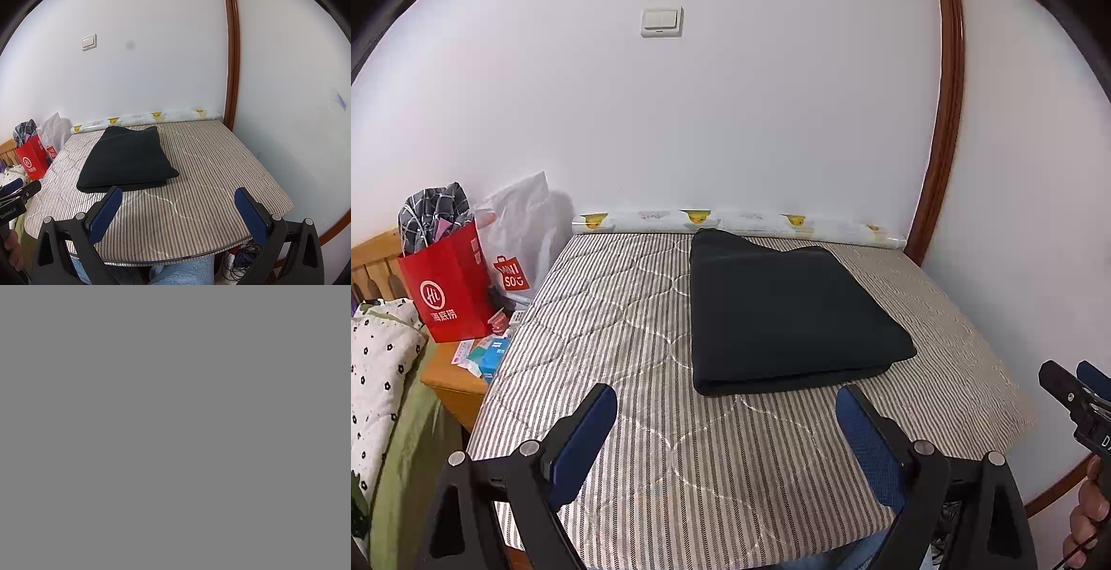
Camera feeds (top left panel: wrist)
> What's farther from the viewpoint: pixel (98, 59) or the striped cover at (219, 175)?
pixel (98, 59)
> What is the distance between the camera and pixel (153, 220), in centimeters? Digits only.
28
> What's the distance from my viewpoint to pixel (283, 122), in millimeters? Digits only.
427
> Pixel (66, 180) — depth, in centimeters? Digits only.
36
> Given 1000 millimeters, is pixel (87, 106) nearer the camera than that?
yes
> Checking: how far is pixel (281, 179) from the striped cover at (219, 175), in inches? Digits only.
13
